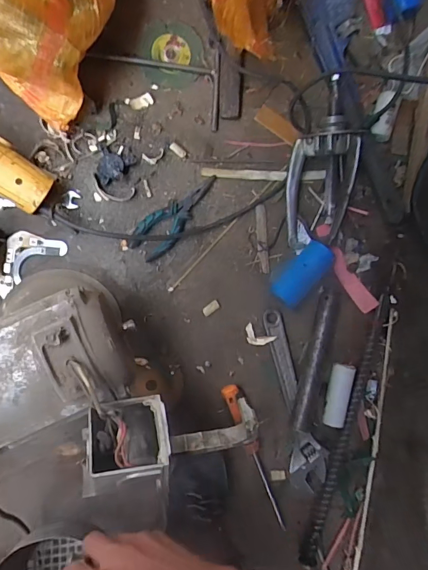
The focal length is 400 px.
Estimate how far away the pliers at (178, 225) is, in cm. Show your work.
Edge pixels: (129, 247), (215, 179)
Physical span across the line of sight ≈ 16.4 cm
Span in pixels = √((215 − 129)² + (247 − 179)²) = 110 px
Distance from the camera = focal length × physical span / span in pixels = 400 × 16.4 / 110 = 59.6 cm
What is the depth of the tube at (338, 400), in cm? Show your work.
Edge pixels: (345, 364), (331, 427)
Physical span across the line of sight ≈ 10.1 cm
Span in pixels = √((345 − 331)² + (427 − 364)²) = 65 px
Distance from the camera = focal length × physical span / span in pixels = 400 × 10.1 / 65 = 62.2 cm
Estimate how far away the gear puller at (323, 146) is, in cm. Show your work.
Edge pixels: (336, 74), (298, 252)
Physical span across the line of sight ≈ 26.9 cm
Span in pixels = √((336 − 298)² + (252 − 74)²) = 182 px
Distance from the camera = focal length × physical span / span in pixels = 400 × 26.9 / 182 = 59.1 cm
